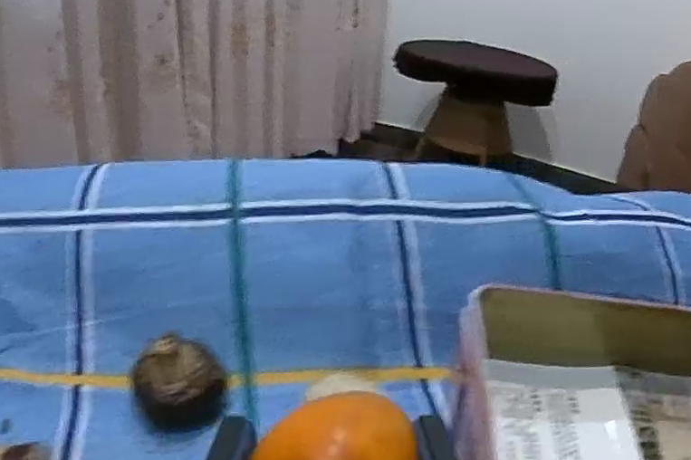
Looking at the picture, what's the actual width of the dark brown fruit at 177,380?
Just about 3.8 cm.
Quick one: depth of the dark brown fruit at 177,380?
Approximately 21.2 cm.
